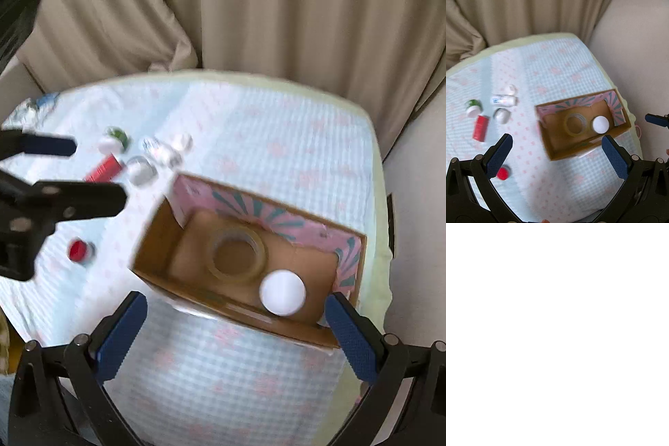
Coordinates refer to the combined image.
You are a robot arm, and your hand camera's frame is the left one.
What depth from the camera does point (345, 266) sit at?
0.280 metres

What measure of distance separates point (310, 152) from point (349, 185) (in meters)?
0.115

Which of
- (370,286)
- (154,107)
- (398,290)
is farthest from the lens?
(154,107)

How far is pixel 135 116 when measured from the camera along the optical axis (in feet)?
1.763

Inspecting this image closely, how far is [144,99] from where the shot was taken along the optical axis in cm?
56.8

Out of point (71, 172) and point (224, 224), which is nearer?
point (224, 224)

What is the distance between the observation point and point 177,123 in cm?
50.1

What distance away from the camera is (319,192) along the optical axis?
38.1 cm

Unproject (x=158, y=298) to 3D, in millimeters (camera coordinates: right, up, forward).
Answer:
(-114, -131, 340)

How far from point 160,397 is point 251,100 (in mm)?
707

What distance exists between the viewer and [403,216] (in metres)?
0.469

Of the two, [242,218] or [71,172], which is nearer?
[242,218]

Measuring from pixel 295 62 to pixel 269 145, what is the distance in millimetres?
439

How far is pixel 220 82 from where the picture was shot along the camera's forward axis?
0.549 metres

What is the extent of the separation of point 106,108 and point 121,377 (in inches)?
31.15

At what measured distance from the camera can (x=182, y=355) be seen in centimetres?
29.2

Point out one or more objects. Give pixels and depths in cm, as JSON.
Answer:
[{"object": "tape roll", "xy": [238, 255], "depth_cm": 35.0}]

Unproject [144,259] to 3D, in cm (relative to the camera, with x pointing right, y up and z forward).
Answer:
(-11.6, -5.2, 29.2)
